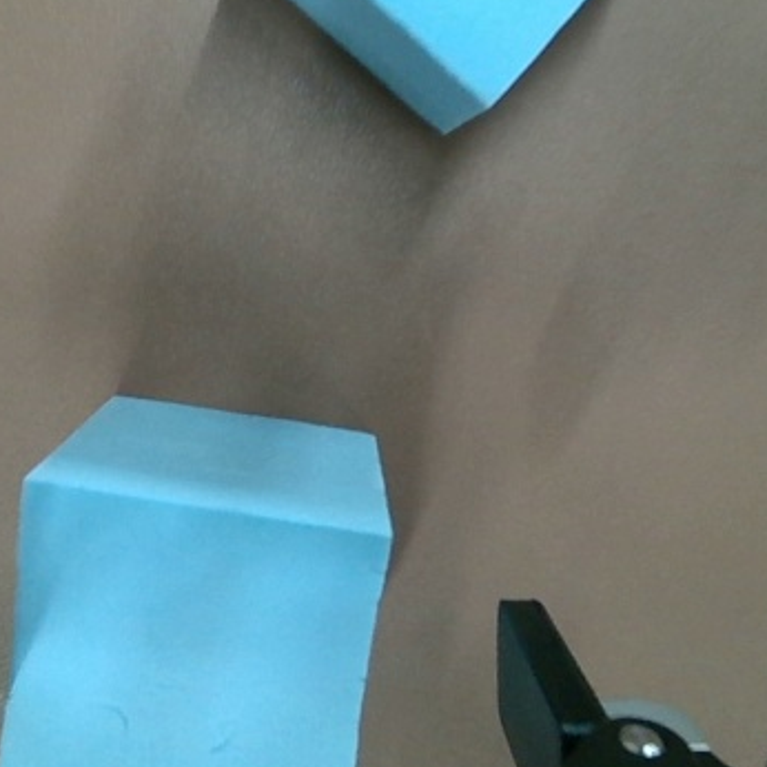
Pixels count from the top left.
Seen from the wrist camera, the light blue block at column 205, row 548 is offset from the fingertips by 0.5 centimetres to the left.
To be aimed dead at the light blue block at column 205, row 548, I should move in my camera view up.
